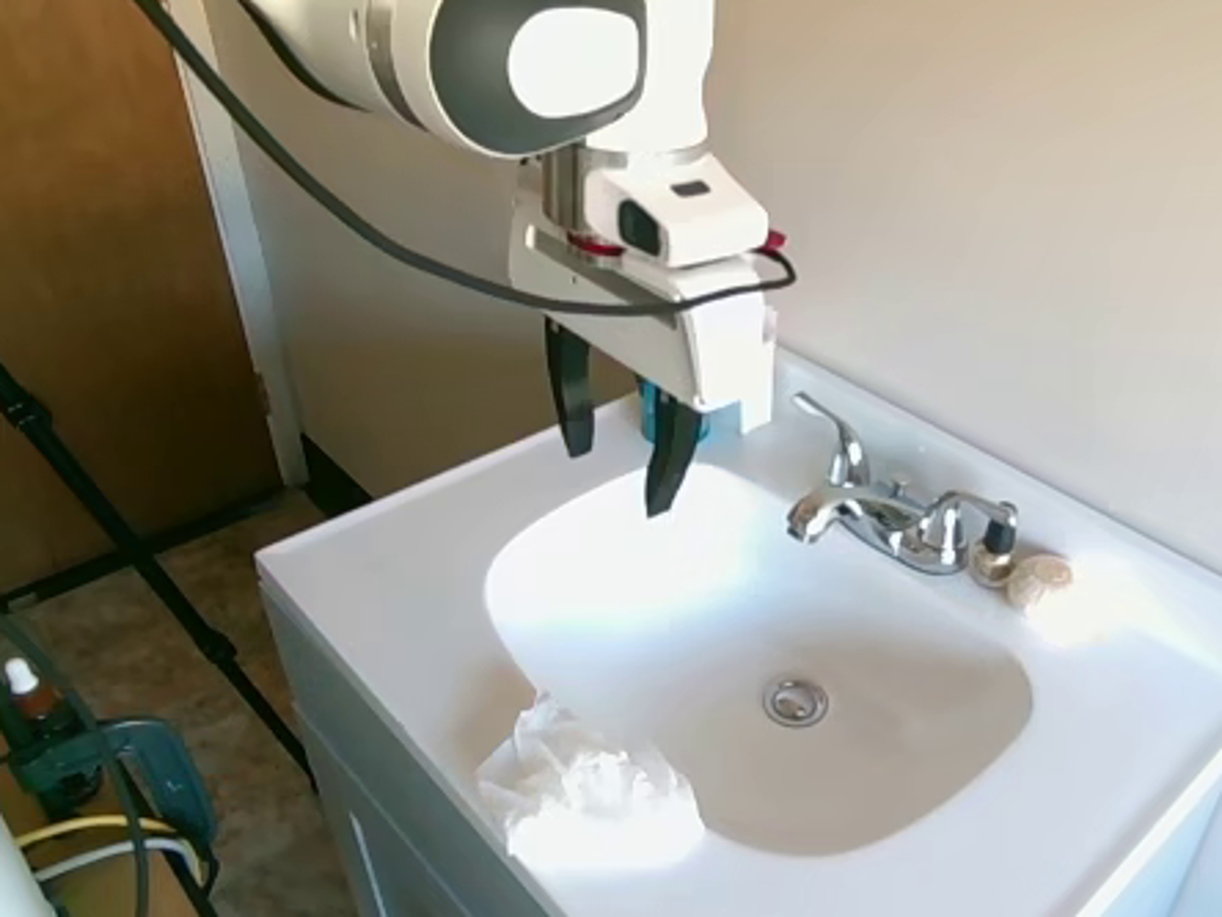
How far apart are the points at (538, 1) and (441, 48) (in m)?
0.04
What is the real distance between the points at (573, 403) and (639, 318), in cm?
12.3
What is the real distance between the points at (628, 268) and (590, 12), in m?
0.13
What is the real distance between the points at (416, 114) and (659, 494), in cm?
25.4
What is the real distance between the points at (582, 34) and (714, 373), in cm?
17.3
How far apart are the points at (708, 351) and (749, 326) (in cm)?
2.9
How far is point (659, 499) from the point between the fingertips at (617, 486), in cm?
5.3
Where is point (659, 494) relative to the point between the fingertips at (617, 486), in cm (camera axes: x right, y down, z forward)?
3.0, 0.4, -4.7
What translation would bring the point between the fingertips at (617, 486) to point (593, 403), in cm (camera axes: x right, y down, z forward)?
-1.7, -5.3, 1.0
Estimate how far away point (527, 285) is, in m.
0.66
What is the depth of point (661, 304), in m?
0.56
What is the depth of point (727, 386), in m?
0.56
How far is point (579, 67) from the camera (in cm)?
45.9
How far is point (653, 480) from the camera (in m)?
0.62
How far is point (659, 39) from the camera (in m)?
0.51
